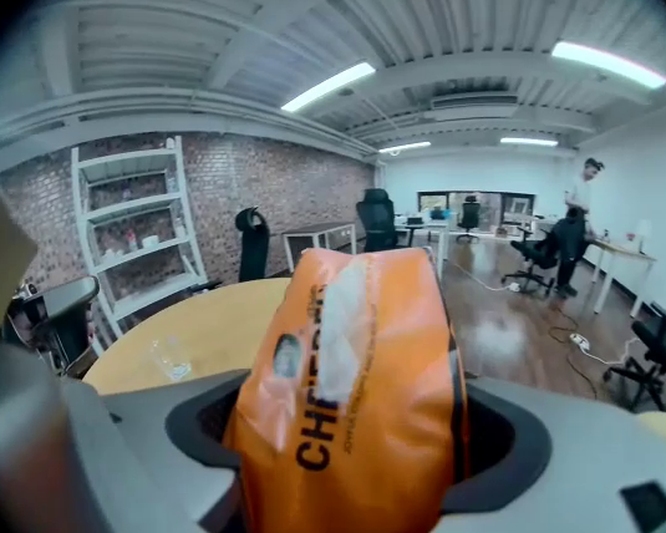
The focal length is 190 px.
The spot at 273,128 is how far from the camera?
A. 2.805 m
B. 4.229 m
A.
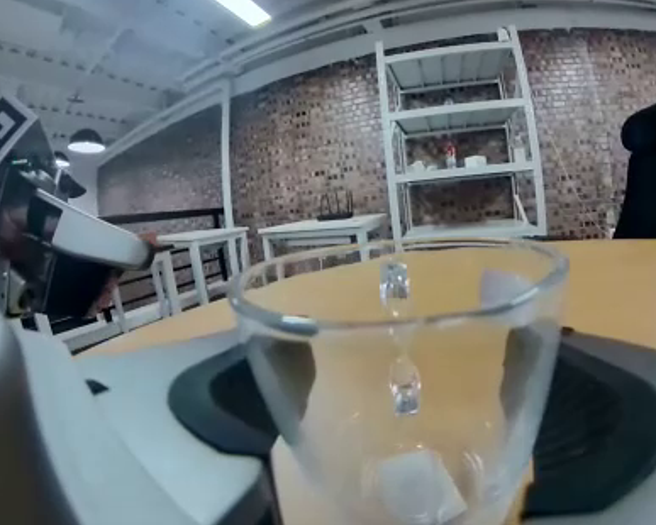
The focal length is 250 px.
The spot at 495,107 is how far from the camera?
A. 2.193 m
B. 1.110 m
B.
